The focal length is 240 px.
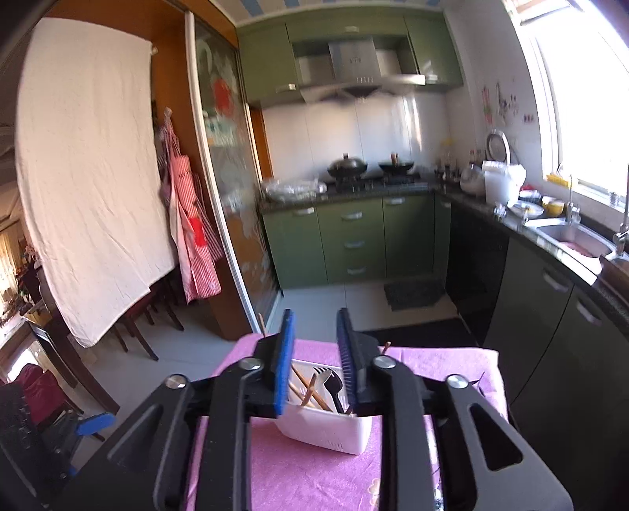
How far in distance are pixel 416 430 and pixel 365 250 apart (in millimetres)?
1794

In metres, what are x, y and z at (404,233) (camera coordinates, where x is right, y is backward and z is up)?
(0.681, -1.705, 0.190)

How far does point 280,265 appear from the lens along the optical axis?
1938 millimetres

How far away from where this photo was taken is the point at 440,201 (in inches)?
57.20

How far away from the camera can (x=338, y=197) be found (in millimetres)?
1649

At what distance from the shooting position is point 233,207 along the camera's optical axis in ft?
4.452

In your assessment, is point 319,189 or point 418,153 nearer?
point 319,189

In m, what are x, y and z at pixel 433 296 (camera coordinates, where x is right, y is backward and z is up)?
(0.913, -1.650, -0.278)

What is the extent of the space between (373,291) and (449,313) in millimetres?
657

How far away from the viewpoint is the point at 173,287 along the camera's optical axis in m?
2.133

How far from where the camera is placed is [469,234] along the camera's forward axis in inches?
43.79

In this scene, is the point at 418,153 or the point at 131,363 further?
the point at 418,153

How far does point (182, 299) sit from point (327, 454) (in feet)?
7.508

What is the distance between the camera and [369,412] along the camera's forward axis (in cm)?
6.7

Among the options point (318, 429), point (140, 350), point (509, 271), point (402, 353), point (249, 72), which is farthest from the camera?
point (140, 350)

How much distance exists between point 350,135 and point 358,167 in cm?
45.2

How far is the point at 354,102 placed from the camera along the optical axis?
179.2 centimetres
